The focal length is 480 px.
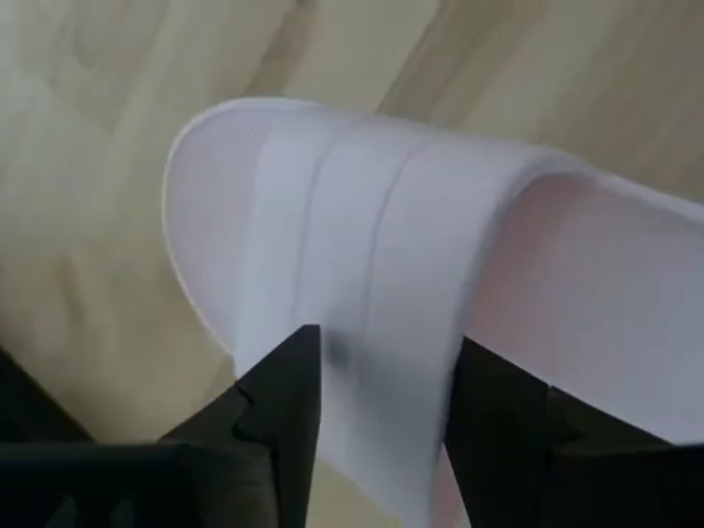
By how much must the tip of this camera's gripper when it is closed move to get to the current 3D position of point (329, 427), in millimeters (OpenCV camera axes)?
(-12, 19, 2)

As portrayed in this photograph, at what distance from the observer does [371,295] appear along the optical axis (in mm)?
100

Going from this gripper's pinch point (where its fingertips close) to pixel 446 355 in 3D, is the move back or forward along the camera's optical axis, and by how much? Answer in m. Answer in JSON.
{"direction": "back", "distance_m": 0.019}

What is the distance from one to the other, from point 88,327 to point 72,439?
0.055 metres

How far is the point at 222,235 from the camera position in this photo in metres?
0.175

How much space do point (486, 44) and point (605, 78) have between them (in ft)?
0.113

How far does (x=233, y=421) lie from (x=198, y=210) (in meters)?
0.130

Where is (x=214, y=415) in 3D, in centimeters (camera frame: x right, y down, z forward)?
(-1.9, 2.1, 6.4)

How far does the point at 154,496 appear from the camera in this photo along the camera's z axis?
3.5cm

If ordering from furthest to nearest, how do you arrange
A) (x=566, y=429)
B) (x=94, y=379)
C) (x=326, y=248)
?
(x=94, y=379) > (x=326, y=248) > (x=566, y=429)

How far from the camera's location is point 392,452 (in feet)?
0.336

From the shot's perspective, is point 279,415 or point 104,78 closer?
point 279,415

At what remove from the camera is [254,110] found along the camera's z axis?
0.161 meters

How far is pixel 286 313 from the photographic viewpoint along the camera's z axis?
118mm

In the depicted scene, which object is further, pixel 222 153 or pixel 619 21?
pixel 222 153

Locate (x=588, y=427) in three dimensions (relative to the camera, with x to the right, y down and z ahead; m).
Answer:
(0.031, 0.022, 0.063)

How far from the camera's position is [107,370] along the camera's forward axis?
0.700 ft

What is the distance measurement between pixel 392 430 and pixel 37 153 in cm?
20.3

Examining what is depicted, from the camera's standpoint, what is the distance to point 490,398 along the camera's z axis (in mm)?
74

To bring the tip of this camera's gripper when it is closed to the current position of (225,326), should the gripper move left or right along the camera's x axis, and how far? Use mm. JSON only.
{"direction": "left", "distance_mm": 55}

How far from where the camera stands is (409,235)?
0.095m

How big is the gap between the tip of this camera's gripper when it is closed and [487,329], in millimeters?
42

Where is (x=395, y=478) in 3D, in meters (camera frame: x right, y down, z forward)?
(0.009, 0.047, 0.104)

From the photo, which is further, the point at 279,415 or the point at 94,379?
the point at 94,379

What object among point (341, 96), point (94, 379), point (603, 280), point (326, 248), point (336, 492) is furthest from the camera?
point (94, 379)

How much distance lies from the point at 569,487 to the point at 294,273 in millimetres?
76

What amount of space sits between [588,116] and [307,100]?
88 millimetres
